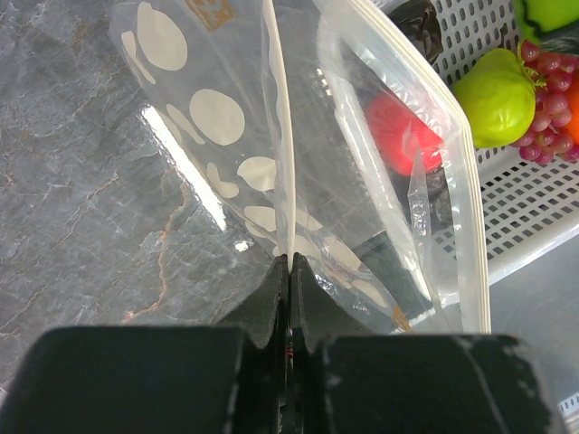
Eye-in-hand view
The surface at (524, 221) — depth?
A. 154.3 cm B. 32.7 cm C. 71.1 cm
B.
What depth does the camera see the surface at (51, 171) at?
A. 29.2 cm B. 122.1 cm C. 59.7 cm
A.
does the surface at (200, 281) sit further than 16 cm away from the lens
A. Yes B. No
A.
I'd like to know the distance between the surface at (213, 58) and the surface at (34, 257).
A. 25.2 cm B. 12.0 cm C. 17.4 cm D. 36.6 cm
A.
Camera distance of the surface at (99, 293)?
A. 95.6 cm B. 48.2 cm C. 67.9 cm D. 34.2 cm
D.
